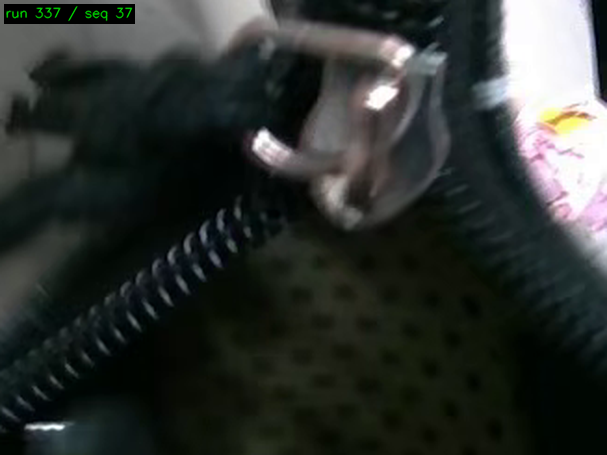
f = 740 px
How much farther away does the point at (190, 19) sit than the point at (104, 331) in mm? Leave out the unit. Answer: 132
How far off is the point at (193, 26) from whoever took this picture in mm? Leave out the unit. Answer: 198
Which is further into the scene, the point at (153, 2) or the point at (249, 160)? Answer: point at (153, 2)
